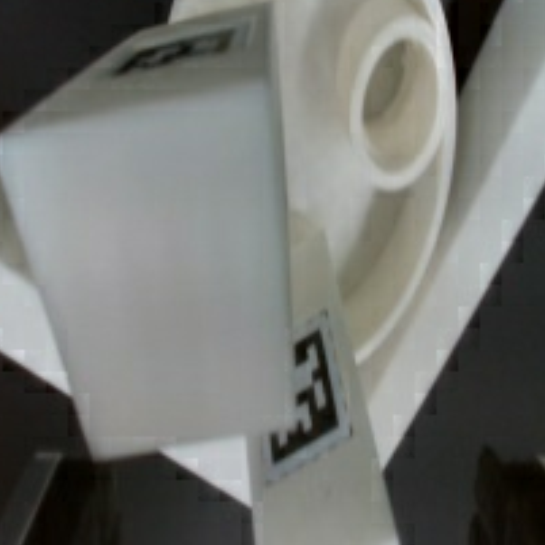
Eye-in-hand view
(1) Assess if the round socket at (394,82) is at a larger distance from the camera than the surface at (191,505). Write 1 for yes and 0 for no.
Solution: 0
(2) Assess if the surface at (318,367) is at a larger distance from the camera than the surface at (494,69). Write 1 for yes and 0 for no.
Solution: 0
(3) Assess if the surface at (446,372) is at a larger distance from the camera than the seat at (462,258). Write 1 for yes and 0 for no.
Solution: 1
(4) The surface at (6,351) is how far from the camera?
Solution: About 5.8 inches from the camera.
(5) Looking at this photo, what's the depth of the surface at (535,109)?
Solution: 5.6 inches from the camera.
